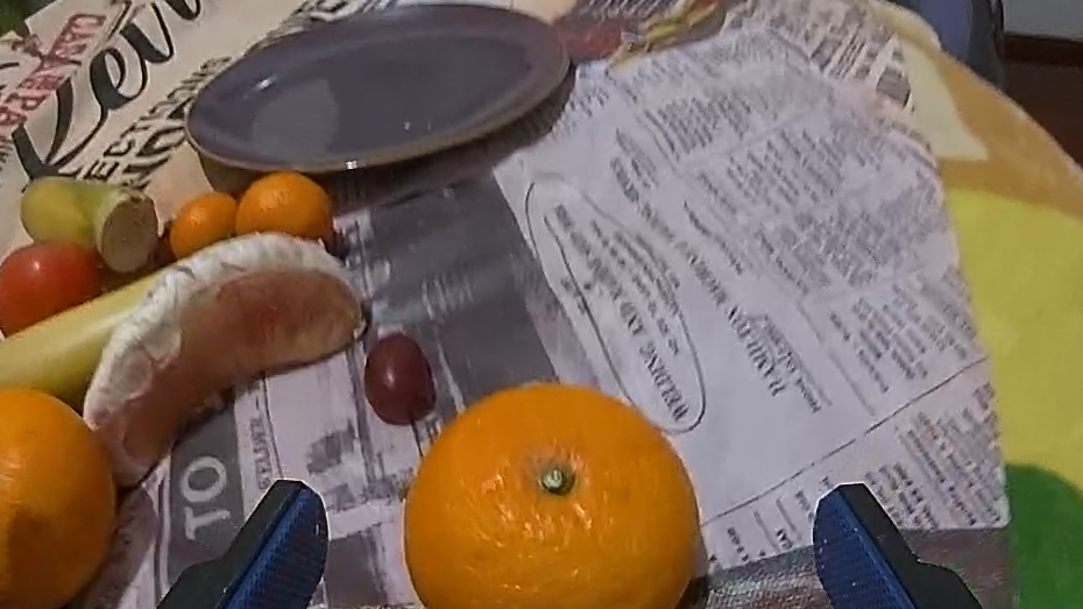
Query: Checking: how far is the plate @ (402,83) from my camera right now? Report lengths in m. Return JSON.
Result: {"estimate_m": 0.359}
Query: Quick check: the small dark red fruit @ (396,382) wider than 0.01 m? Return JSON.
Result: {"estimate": true}
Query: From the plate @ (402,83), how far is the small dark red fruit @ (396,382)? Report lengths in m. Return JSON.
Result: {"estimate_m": 0.209}
